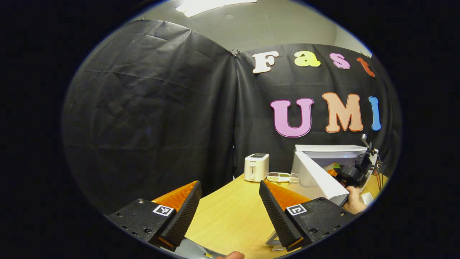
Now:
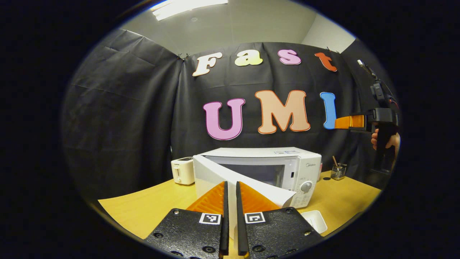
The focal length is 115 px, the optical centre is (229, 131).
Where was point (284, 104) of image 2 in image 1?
[345, 106]
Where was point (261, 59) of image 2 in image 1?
[318, 62]
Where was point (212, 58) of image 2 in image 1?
[270, 56]
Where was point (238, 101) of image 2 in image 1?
[307, 101]
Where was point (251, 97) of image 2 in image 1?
[317, 97]
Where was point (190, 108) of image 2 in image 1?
[254, 104]
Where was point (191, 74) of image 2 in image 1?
[250, 71]
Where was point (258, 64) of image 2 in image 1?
[317, 66]
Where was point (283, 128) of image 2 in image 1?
[344, 128]
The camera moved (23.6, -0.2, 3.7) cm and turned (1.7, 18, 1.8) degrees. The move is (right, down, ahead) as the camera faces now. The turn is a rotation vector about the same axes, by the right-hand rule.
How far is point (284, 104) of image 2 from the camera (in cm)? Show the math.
In image 1: (345, 106)
Lens distortion: too large to triangulate
Depth by eye ≈ 62.1 cm
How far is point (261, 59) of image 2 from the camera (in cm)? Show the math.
In image 1: (318, 62)
Lens distortion: too large to triangulate
Depth by eye ≈ 70.5 cm
